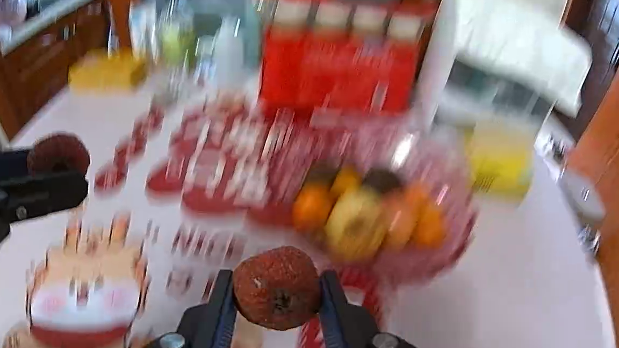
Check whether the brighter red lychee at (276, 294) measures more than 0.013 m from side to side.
yes
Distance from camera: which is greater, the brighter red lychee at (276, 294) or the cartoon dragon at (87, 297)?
Ranking the brighter red lychee at (276, 294) and the cartoon dragon at (87, 297) by depth, the farther comes out as the cartoon dragon.
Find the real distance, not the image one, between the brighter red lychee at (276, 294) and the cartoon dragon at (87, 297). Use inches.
As the crow flies, the brighter red lychee at (276, 294) to the cartoon dragon at (87, 297) is 13.0 in.
